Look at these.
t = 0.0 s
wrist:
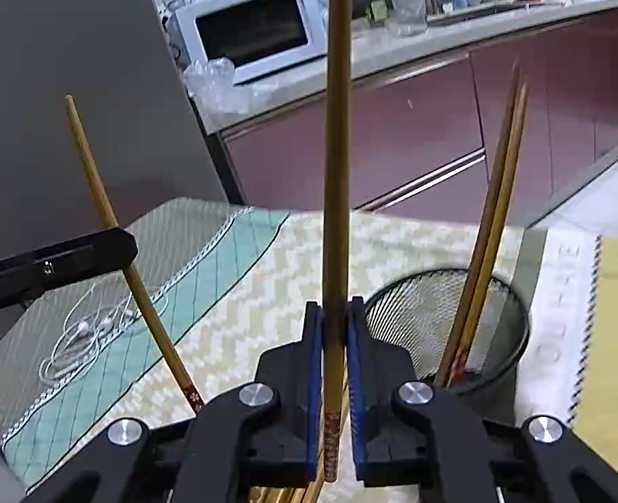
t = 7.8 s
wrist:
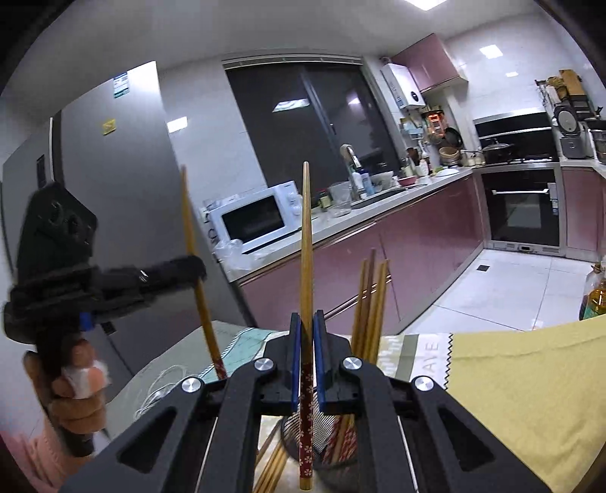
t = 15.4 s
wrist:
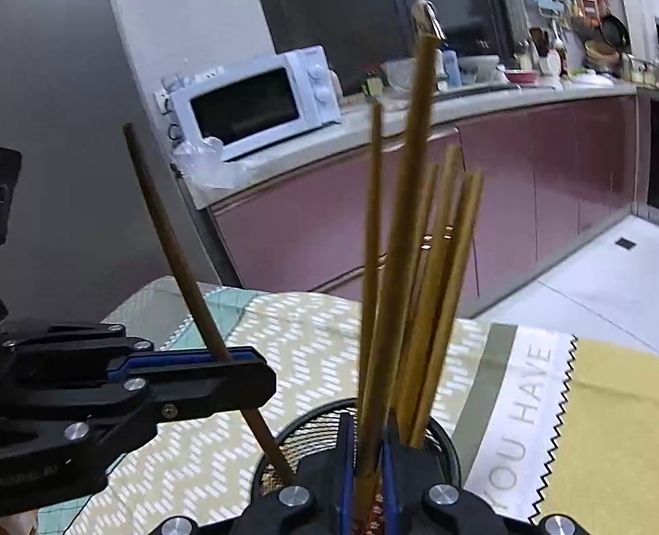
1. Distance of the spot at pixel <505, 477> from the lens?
Roughly 18.9 centimetres.
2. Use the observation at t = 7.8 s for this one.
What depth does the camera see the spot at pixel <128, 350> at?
That's 63.5 centimetres.
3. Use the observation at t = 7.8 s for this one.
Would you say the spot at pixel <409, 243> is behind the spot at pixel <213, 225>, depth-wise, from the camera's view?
Yes
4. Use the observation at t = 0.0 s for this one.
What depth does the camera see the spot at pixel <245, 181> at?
Roughly 93.2 centimetres.
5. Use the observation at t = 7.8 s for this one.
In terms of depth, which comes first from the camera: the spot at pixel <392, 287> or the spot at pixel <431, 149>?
The spot at pixel <392, 287>, it seems.
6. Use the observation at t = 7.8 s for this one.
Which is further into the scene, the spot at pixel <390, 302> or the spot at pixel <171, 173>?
The spot at pixel <390, 302> lies farther out.
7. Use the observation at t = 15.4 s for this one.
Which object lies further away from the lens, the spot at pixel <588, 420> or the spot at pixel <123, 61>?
That would be the spot at pixel <123, 61>.
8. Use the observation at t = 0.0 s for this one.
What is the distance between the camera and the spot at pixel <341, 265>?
Around 10.9 centimetres.
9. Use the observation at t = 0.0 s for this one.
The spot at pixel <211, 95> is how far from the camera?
Around 81.9 centimetres.
